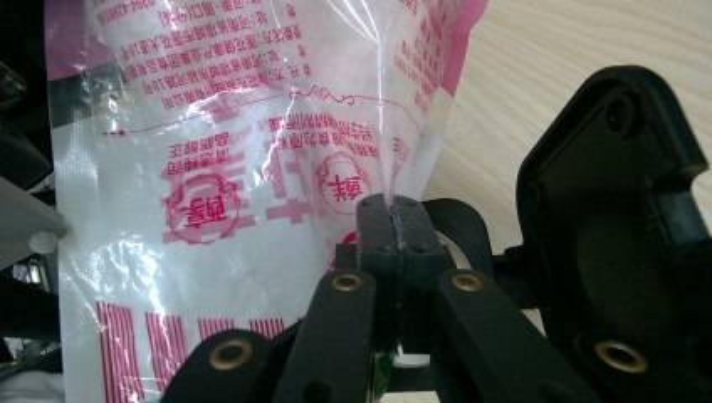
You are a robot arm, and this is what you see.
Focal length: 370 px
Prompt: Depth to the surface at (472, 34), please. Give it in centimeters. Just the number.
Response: 26.6

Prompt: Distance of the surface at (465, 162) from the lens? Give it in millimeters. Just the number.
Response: 238

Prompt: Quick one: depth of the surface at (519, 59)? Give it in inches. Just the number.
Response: 9.8

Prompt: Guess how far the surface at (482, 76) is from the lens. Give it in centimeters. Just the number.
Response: 25.3

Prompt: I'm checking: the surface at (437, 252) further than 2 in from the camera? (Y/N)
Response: Y

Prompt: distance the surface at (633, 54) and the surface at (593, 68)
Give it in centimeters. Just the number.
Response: 2.3

